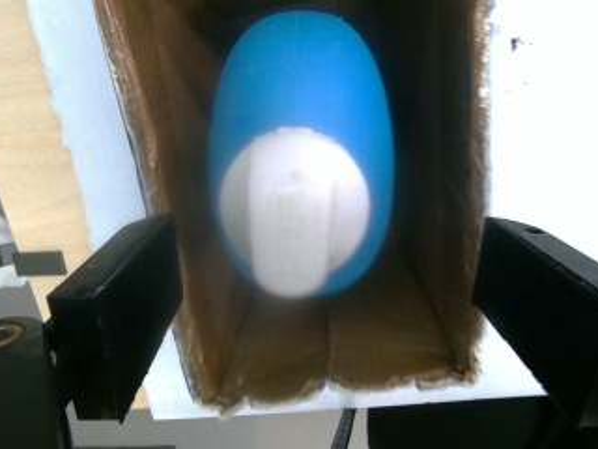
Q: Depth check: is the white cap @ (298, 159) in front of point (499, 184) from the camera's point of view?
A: yes
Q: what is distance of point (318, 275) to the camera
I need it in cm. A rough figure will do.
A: 8 cm
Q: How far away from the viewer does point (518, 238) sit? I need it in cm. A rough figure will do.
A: 8 cm
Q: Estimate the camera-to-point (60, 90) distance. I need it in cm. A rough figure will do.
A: 27 cm
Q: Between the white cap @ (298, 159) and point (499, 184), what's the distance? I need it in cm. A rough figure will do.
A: 24 cm
